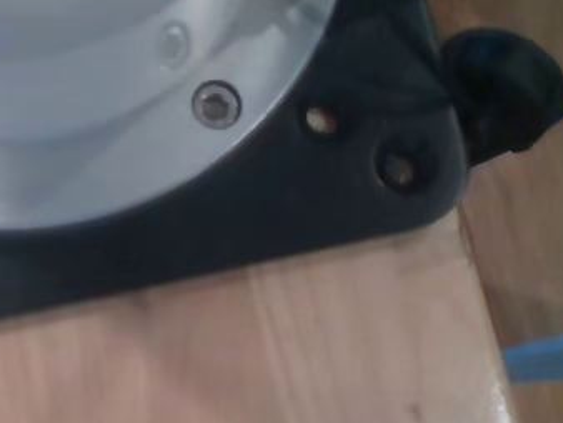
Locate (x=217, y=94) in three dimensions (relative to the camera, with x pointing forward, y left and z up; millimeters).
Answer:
(148, 9, 17)

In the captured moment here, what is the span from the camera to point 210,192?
0.169m

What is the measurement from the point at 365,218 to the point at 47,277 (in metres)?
0.060

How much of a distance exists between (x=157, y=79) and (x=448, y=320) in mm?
92

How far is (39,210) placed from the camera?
16.1 cm

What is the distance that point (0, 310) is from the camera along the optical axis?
17.6 cm

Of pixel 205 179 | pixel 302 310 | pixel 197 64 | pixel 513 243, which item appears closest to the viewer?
pixel 197 64

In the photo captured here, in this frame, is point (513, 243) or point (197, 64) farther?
point (513, 243)

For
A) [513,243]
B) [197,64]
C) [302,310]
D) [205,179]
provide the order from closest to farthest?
[197,64]
[205,179]
[302,310]
[513,243]

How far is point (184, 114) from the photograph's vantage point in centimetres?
15.3

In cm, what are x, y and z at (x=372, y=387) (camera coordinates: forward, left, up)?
(18.9, -1.7, -3.3)

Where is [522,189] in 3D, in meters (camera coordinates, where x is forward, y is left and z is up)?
(1.027, -0.237, 0.022)

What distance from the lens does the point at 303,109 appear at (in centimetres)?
17.3

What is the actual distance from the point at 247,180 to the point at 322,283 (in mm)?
29

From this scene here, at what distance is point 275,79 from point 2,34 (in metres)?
0.078

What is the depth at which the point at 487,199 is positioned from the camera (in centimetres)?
101.9

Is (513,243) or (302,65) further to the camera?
(513,243)

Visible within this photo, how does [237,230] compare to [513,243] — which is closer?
[237,230]

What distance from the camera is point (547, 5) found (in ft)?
3.581

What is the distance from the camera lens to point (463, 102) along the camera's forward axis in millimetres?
196

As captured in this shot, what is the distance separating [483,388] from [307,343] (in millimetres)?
34

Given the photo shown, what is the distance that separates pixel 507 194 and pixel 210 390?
0.874 m

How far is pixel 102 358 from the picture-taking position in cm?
18.1
